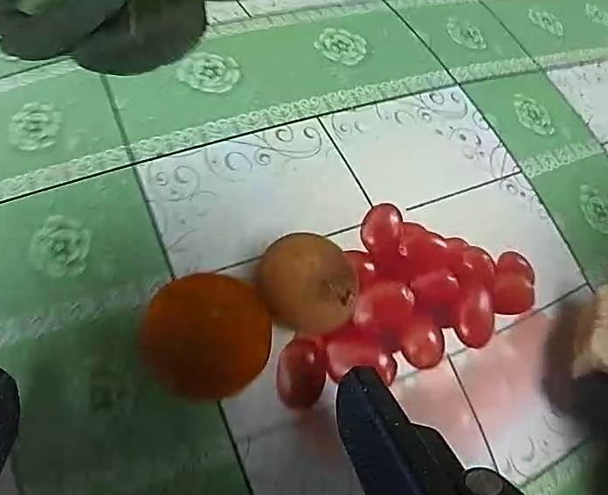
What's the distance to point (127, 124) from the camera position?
about 17.8 centimetres

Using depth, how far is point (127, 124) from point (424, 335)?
about 12.1 centimetres

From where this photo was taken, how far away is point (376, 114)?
about 19.9 centimetres

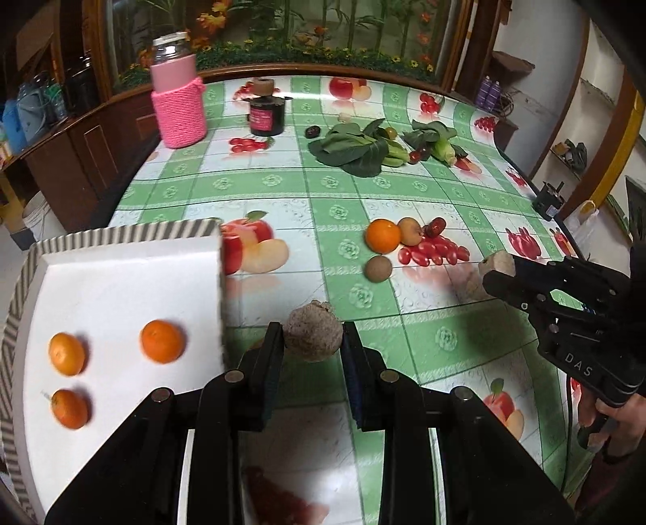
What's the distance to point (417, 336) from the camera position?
about 18.1 centimetres

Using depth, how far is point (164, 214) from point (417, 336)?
about 27.4 centimetres

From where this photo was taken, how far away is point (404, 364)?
about 16.7 centimetres

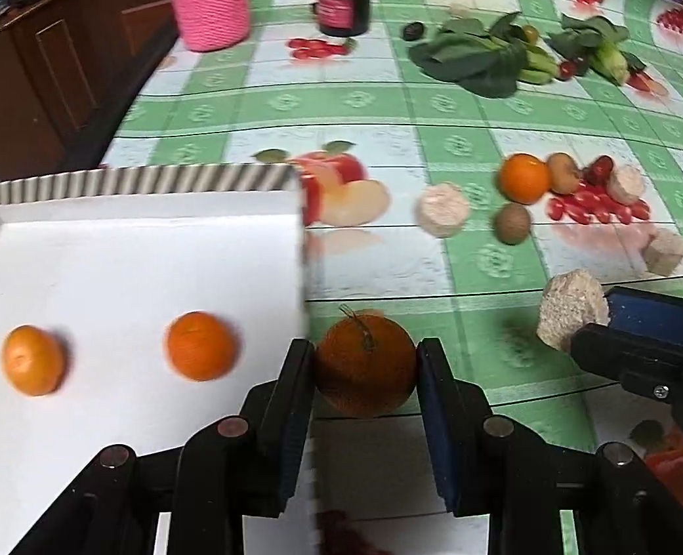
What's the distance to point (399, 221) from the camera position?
about 22.8 centimetres

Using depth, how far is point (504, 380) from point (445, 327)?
about 3.9 centimetres

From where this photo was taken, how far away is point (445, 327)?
about 19.3 centimetres

